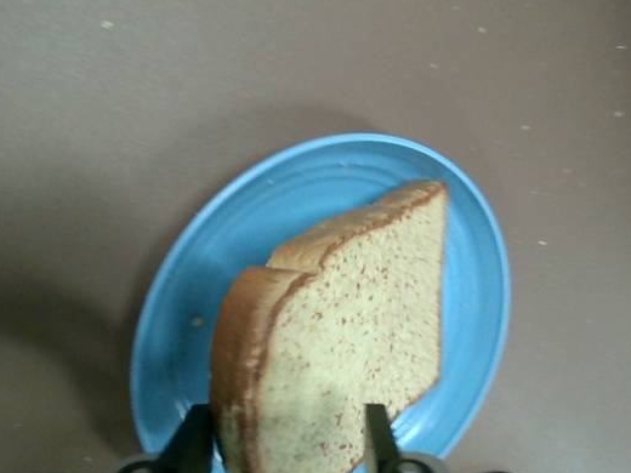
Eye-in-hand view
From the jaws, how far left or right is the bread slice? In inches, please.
0.6 inches to the right
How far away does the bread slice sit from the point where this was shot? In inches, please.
about 6.4 inches
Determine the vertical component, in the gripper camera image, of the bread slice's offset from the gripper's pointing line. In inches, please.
1.4 inches up
